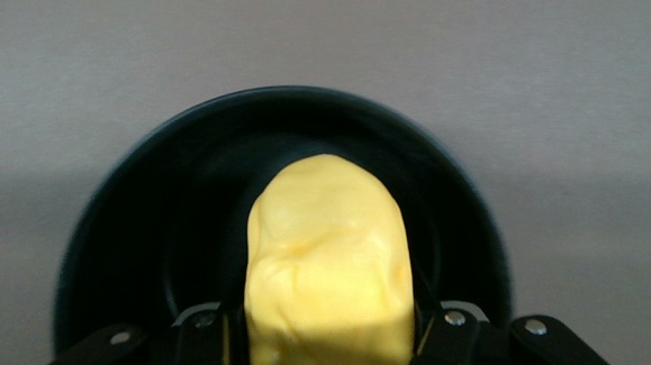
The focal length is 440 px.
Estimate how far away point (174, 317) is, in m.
0.232
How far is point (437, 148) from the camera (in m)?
0.165
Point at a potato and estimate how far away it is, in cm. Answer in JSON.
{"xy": [326, 266], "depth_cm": 12.1}
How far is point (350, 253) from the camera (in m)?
0.124
